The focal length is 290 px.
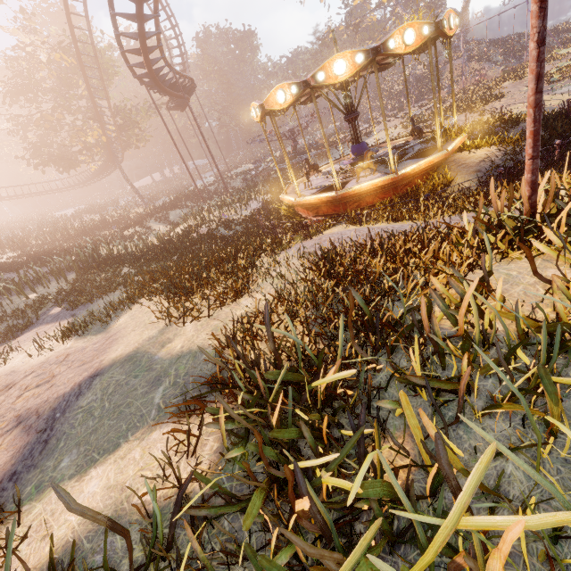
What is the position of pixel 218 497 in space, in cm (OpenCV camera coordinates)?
(-66, 208, 280)

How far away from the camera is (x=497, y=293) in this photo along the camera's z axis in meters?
3.10

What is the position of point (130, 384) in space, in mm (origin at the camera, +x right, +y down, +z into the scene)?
(-2700, 1720, 4980)

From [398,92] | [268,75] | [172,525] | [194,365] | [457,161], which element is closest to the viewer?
[172,525]

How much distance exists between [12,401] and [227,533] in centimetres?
642

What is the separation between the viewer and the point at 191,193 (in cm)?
3381

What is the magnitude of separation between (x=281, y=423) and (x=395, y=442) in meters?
1.35

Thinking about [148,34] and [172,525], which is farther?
[148,34]

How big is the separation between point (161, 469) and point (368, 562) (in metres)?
2.39

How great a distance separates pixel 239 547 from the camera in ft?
7.27

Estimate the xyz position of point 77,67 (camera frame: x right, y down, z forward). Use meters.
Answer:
(-22.28, -23.33, 30.53)

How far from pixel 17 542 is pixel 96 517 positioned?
7.10 feet

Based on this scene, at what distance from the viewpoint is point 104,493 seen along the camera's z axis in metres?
3.30

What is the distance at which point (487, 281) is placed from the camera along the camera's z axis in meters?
3.26

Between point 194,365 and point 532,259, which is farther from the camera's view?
point 194,365

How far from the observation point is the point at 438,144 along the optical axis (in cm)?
991

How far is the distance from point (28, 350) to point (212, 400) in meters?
7.79

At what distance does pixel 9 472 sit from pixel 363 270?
20.5 feet

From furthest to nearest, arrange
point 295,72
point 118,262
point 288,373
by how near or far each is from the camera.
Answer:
point 295,72 > point 118,262 > point 288,373

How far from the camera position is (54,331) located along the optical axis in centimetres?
805

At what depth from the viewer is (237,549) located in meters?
2.21

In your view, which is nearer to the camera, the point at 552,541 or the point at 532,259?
the point at 552,541

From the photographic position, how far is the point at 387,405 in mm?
2344
